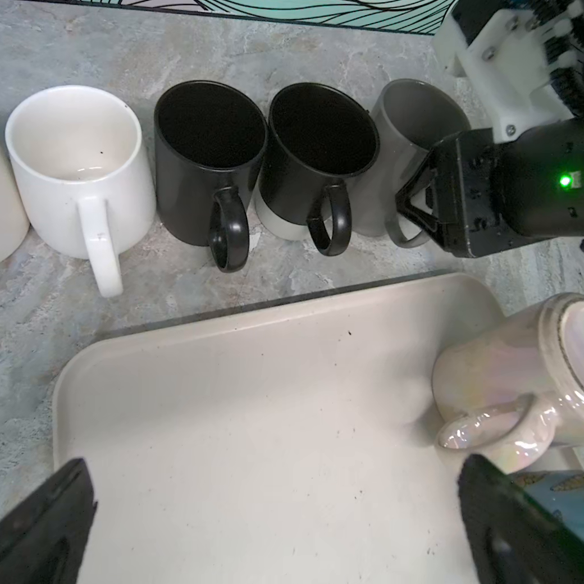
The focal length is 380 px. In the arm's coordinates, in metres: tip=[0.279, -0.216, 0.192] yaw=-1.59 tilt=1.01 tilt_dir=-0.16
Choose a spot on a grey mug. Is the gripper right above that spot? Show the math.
Grey mug: at (415, 115)
Spot straight below the gripper: (208, 489)
Offset right in the image ≈ 0.152 m
Offset up in the image ≈ 0.267 m
Image right, in the arm's axes = (cos(yaw), sin(yaw)) = (cos(-1.59), sin(-1.59)) = (-0.019, -1.000)
Image up, in the arm's axes = (-sin(yaw), cos(yaw)) = (1.000, -0.019)
Move = offset right × image right + offset up × image up = 0.152 × (-0.019, -1.000) + 0.267 × (1.000, -0.019) = (0.264, -0.157) m
New position = tip + move = (0.279, -0.216) + (0.264, -0.157) = (0.543, -0.373) m
Distance to move = √(0.264² + (-0.157)²) = 0.307 m
Lined up (within 0.02 m)? 0.307 ≥ 0.02, so no
